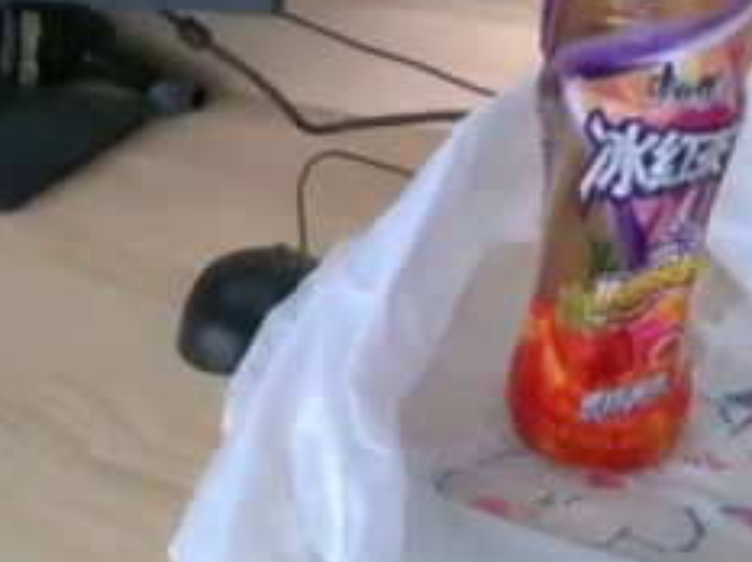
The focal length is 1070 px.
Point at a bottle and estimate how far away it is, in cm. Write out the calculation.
Pixel: (653, 11)
Endpoints: (540, 108), (734, 141)
Span in pixels = √((734 - 540)² + (141 - 108)²) = 197 px
True span ≈ 5.9 cm
Distance = focal length · true span / span in pixels = 1070 · 5.9 / 197 = 32.0 cm
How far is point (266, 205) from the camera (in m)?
0.602
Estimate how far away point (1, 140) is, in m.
0.666
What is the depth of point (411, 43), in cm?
68.5
